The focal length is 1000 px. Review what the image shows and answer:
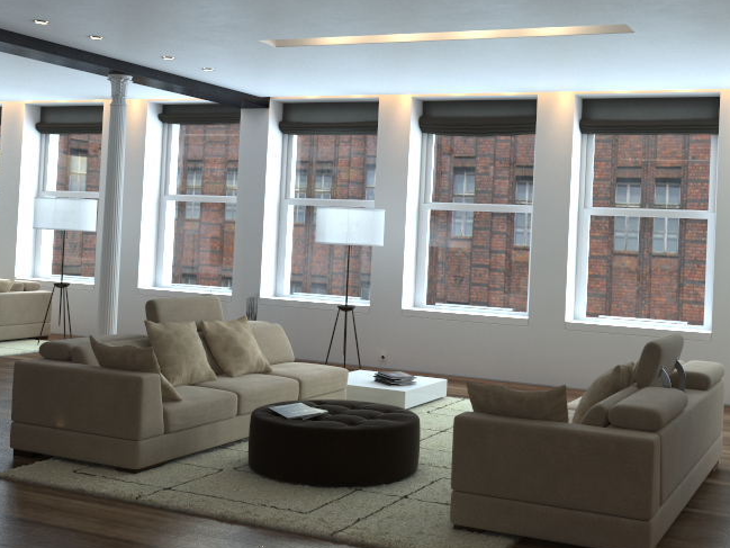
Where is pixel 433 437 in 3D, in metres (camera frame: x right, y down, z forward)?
(0.50, 1.19, 7.34)

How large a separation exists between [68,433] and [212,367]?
4.69 ft

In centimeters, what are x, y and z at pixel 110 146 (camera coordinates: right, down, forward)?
(-243, -122, 969)

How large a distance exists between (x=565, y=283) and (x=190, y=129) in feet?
17.4

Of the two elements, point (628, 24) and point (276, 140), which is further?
point (276, 140)

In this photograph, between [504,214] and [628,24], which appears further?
[504,214]

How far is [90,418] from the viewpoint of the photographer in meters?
6.11

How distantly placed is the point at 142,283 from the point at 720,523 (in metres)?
8.76

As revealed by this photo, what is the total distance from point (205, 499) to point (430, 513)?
121 cm

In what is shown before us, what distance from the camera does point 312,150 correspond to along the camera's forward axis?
38.9 feet

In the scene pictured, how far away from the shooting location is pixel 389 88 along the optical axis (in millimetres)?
10271

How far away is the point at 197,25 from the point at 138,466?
339 cm

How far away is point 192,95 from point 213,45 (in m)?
2.57

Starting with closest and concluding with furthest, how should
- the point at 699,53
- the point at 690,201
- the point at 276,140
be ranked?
the point at 699,53 → the point at 690,201 → the point at 276,140

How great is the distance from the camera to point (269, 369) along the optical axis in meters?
7.72

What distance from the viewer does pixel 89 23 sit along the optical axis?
25.3ft

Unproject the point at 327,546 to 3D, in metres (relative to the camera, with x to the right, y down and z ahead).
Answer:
(-0.17, 1.28, 4.80)

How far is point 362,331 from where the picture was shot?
1116cm

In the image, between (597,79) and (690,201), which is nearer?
(597,79)

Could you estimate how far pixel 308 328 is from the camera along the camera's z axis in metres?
11.5

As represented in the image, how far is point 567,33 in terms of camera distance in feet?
23.4

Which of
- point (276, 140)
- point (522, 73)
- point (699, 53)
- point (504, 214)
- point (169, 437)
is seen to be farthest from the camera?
point (276, 140)

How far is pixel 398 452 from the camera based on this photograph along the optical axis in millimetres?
5944
